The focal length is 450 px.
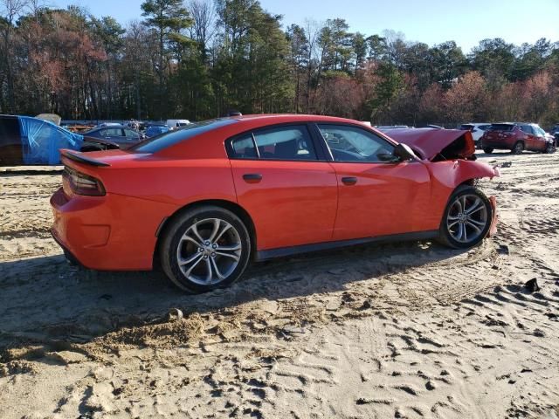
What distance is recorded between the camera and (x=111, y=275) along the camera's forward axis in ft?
13.6

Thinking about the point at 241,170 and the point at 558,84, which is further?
the point at 558,84

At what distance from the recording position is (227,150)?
12.7 feet

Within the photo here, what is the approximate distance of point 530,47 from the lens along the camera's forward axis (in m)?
74.2

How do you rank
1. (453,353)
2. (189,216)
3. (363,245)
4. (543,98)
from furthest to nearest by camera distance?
(543,98)
(363,245)
(189,216)
(453,353)

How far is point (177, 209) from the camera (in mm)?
3570

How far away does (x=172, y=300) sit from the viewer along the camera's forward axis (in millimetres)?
3656

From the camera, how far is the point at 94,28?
67.4 meters

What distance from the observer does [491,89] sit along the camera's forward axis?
5678 centimetres

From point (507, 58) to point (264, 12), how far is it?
38.2 m

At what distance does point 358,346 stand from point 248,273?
5.06ft

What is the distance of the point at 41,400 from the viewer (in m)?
2.40

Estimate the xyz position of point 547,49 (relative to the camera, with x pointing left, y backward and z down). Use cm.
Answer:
(-4389, -7450, -2628)

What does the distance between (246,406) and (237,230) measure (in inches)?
66.4

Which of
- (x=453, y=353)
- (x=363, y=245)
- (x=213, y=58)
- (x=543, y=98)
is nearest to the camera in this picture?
(x=453, y=353)

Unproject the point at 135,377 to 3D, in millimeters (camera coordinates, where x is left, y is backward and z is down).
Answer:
(832, -2633, 974)

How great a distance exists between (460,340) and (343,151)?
6.68 ft

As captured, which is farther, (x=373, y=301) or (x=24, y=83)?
(x=24, y=83)

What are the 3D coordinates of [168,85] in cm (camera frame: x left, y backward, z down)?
(1576, -6431, -1761)

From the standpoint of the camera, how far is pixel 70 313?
341 cm

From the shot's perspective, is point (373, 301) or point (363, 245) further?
point (363, 245)

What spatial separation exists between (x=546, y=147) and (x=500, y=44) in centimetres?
5985

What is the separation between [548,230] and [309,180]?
3.90 meters
